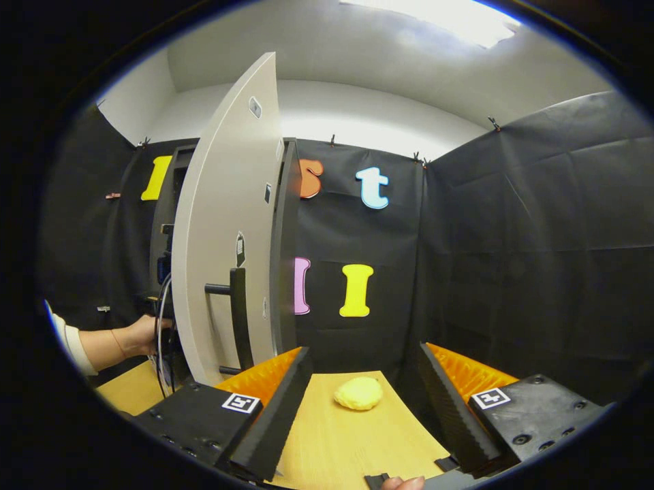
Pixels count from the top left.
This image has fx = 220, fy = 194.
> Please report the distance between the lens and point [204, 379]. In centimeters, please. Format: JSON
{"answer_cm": 13.4}
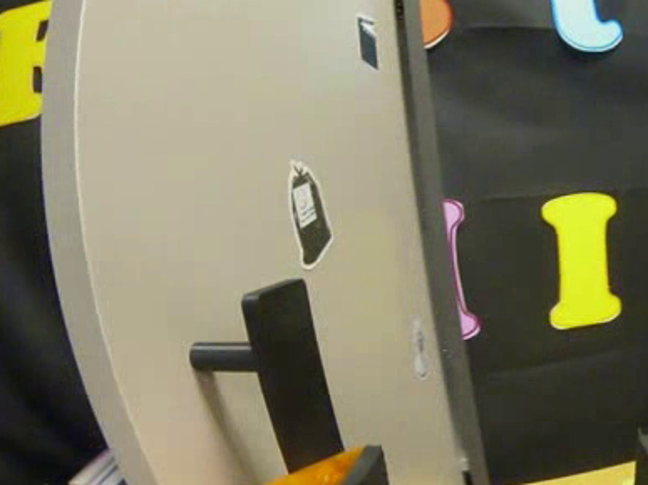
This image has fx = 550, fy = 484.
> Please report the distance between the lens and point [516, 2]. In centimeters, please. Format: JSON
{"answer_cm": 98.9}
